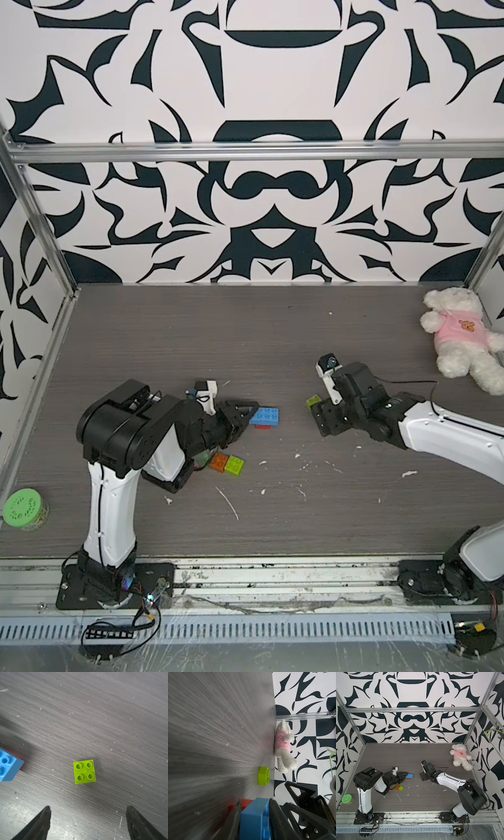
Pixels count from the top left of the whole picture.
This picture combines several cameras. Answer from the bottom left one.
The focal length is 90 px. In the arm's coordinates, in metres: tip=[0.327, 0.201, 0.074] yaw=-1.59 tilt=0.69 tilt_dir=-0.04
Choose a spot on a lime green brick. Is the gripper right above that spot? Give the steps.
Lime green brick: pixel (84, 771)
Where the gripper would land: (92, 798)
Offset right in the image ≈ -0.012 m
Offset up in the image ≈ 0.040 m
Image right, in the arm's axes = (cos(yaw), sin(yaw)) = (cos(-1.59), sin(-1.59)) = (-0.019, -1.000)
Image up, in the arm's axes = (-sin(yaw), cos(yaw)) = (1.000, -0.019)
Move = offset right · image right + offset up · image up = -0.012 · (-0.019, -1.000) + 0.040 · (1.000, -0.019) = (0.040, 0.011) m
New position = tip + move = (0.327, 0.201) + (0.040, 0.011) = (0.367, 0.212) m
Length of the move = √(0.040² + 0.011²) = 0.041 m
Lined up (within 0.02 m)? 0.041 ≥ 0.02, so no
